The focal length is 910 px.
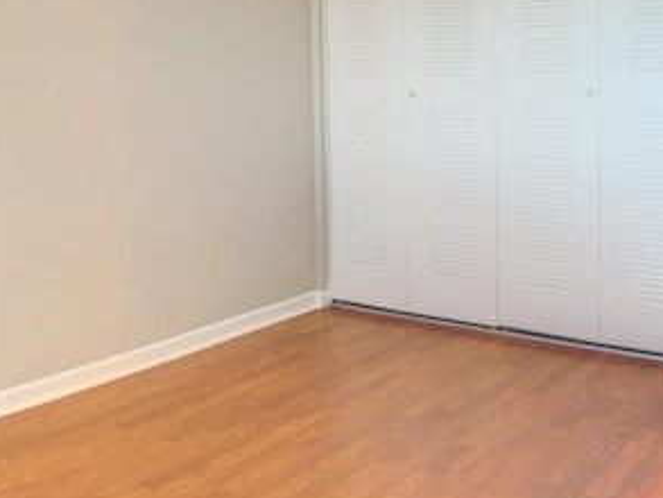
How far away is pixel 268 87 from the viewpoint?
156 inches

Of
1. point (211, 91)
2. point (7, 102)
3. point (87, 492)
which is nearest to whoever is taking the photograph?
point (87, 492)

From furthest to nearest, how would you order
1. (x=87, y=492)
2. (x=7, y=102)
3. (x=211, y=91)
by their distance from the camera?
(x=211, y=91), (x=7, y=102), (x=87, y=492)

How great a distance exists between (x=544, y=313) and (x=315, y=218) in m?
1.18

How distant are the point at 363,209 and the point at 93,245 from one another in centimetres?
124

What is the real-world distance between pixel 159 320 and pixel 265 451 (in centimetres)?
104

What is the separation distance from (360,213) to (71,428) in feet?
5.29

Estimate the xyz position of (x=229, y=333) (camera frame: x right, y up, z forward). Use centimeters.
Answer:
(-40, -34, 391)

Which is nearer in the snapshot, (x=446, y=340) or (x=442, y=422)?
(x=442, y=422)

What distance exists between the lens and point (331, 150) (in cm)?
420

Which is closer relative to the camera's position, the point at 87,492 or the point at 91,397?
the point at 87,492

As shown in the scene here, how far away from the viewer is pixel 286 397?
10.5ft

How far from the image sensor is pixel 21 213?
3.16 meters

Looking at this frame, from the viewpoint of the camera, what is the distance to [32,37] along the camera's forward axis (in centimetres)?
309

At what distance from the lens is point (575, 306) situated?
11.6 ft

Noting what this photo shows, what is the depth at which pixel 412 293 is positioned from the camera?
13.3ft

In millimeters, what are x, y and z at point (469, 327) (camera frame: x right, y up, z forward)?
(585, -326, 3875)

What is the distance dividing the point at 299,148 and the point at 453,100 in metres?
0.78

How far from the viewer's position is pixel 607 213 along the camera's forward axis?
11.0 feet

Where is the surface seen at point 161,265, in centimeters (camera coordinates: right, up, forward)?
(-63, -5, 362)

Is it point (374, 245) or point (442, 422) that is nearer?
point (442, 422)

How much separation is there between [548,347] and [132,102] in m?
1.83

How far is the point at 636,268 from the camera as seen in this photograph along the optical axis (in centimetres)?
331
